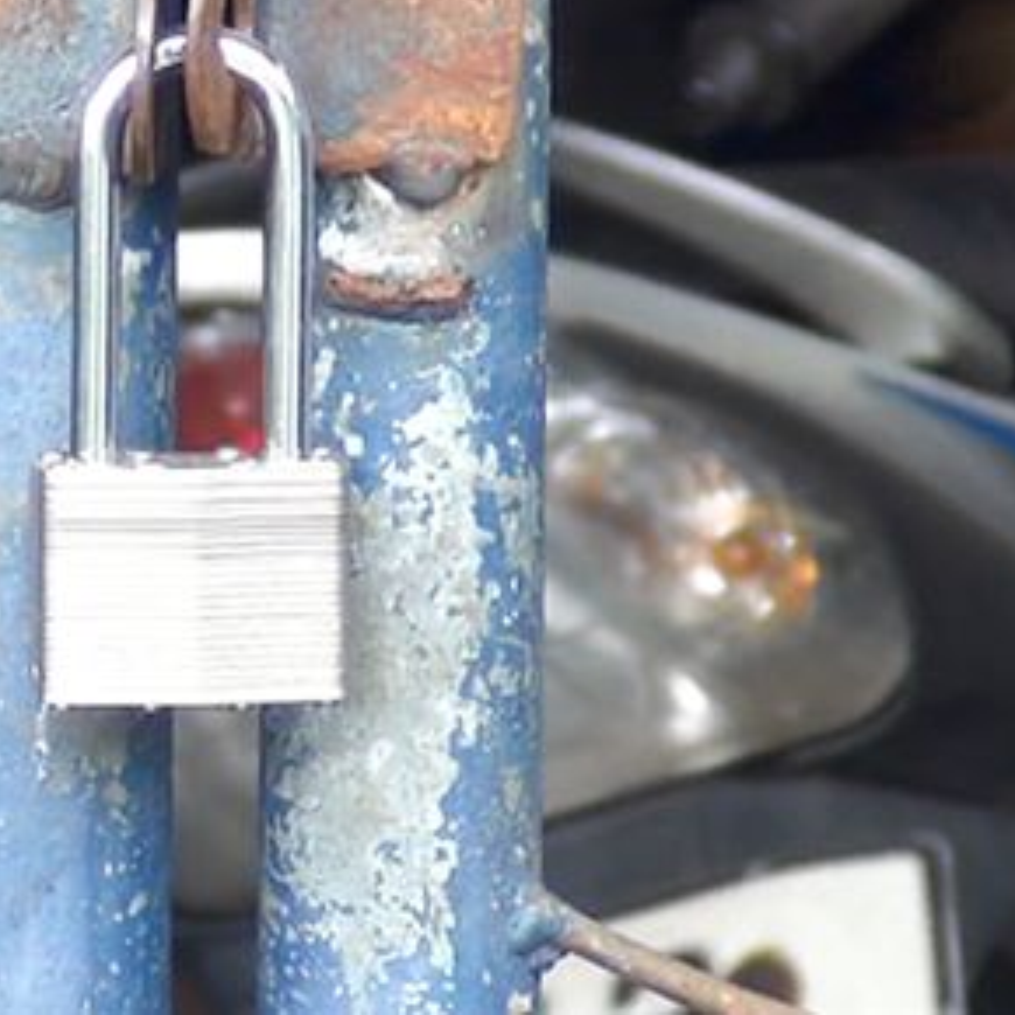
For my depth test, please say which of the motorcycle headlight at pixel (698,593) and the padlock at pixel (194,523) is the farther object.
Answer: I think the motorcycle headlight.
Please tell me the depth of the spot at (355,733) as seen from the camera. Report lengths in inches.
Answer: Approximately 33.3 inches.
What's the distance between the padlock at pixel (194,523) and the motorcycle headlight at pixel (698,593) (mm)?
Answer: I get 462 millimeters.
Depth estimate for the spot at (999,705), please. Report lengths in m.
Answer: I'd estimate 1.270 meters.
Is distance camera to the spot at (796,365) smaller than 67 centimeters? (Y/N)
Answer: N
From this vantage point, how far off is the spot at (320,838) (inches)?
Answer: Close to 33.4 inches.
